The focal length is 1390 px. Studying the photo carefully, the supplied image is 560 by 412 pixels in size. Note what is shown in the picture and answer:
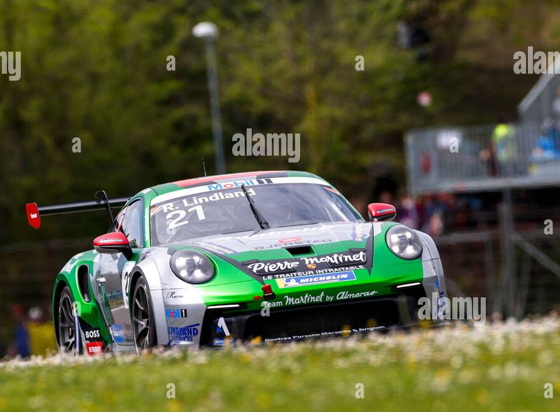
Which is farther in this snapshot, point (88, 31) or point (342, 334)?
point (88, 31)

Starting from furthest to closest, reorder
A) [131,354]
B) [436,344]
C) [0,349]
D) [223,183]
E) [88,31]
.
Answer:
1. [88,31]
2. [0,349]
3. [223,183]
4. [131,354]
5. [436,344]

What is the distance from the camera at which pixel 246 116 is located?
4862 cm

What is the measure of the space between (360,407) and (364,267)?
150 inches

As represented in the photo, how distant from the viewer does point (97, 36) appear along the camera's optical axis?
140 feet

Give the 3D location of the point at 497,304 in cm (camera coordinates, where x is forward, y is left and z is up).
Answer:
(2505, -391, -177)

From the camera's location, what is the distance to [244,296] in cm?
1006

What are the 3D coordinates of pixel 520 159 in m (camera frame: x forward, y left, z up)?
(30.21, -5.22, 1.01)

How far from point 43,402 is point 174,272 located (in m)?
2.88

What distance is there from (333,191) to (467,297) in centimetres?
1393

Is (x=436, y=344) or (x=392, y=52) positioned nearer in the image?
(x=436, y=344)

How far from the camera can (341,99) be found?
45.7 m

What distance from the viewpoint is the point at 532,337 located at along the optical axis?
28.7ft

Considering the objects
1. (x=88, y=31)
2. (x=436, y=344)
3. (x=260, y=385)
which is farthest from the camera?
(x=88, y=31)

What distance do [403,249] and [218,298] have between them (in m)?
1.51

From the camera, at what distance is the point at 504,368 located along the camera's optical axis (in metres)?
7.25

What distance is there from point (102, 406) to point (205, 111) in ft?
137

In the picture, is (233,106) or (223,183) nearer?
(223,183)

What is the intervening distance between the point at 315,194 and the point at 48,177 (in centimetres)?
3085

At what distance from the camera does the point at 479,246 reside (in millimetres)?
26892

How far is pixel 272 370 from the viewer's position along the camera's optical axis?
7.89 meters

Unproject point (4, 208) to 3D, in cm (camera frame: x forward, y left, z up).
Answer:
(4209, 837, -7)

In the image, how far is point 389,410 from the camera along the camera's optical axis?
6.41 m
